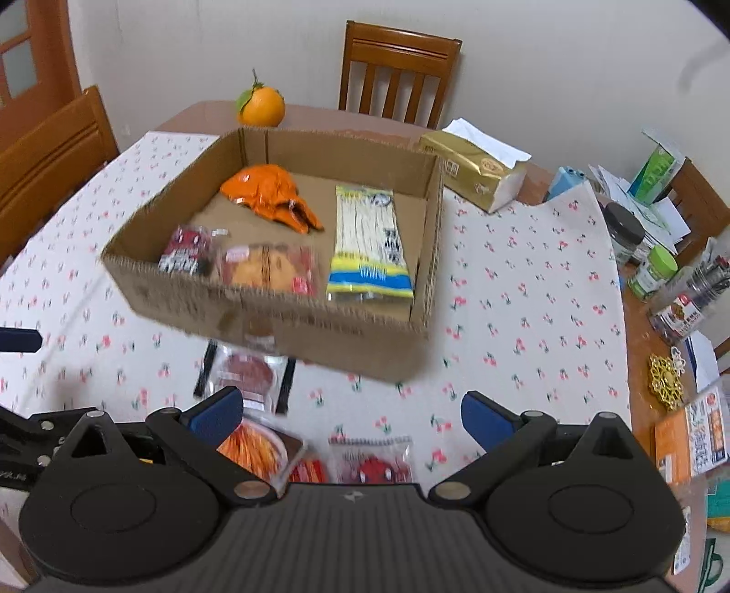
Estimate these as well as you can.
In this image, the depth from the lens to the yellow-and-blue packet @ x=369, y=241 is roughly 0.31 m.
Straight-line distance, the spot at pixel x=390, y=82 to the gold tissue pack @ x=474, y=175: 0.86 m.
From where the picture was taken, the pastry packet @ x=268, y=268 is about 0.27 m away.
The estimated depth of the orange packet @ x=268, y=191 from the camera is 0.34 m.
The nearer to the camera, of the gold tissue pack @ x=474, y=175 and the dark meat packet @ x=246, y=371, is the dark meat packet.
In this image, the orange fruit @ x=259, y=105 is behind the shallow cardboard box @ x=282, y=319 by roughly 0.23 m.
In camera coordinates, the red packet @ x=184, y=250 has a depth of 0.28 m.
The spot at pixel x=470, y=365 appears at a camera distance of 0.28 m.
